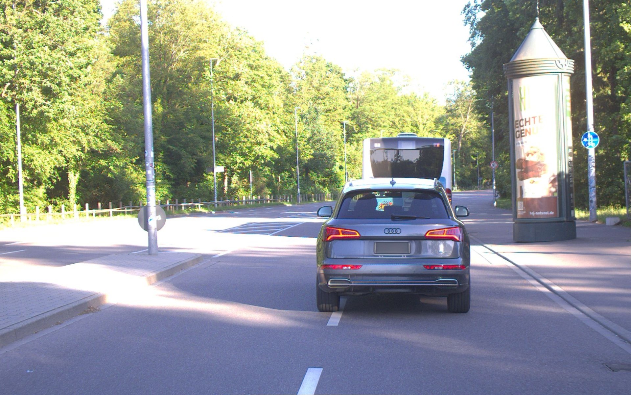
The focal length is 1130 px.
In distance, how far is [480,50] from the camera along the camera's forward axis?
7088 cm

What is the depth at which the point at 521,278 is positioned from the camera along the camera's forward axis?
745 inches

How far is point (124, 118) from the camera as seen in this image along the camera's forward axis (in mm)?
70613

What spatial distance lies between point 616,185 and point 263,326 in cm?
3551

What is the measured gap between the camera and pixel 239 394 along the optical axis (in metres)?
8.67

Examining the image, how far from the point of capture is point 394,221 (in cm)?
1271

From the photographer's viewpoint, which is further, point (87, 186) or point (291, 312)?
point (87, 186)

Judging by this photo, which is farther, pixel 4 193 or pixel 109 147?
pixel 109 147

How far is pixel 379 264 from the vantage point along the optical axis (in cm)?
1259

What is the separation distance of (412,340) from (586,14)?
112 feet

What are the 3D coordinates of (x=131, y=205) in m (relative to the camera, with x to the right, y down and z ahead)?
(-12.17, 0.79, 75.58)

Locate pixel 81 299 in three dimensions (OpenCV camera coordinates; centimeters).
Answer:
(-308, 139, 1494)

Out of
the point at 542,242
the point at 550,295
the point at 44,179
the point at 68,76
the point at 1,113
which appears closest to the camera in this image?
the point at 550,295

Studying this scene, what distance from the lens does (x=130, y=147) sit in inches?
2694

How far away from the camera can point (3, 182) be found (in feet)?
209

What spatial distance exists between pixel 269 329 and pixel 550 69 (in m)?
16.2

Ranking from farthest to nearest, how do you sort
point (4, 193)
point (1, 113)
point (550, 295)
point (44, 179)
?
1. point (44, 179)
2. point (4, 193)
3. point (1, 113)
4. point (550, 295)

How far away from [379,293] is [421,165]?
18703 mm

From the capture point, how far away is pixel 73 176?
7490 centimetres

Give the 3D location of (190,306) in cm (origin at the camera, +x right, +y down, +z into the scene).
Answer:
(-166, 151, 1517)

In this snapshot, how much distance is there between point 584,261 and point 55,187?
52030 mm

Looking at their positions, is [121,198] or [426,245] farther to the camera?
[121,198]

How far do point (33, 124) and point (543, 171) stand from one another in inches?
1616
